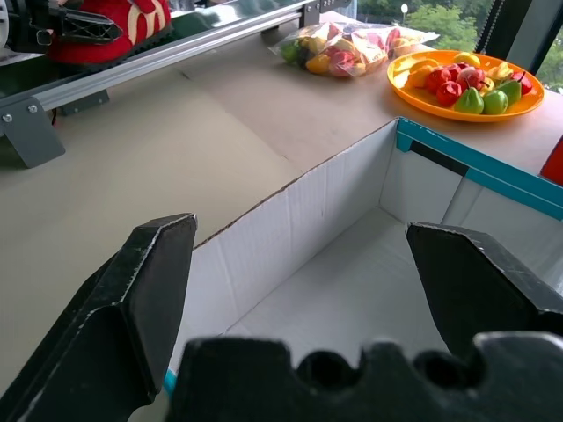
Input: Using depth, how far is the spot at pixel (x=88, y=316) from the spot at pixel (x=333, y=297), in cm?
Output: Close to 23.0 centimetres.
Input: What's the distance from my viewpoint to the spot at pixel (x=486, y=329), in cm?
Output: Approximately 6.7 centimetres.
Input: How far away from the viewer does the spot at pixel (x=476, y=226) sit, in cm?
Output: I'd say 26.7 centimetres.
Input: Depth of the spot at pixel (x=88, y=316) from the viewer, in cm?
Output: 5.5 centimetres.
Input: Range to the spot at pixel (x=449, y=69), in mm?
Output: Depth: 478 millimetres.
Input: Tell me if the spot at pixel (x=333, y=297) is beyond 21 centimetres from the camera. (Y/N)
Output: Y
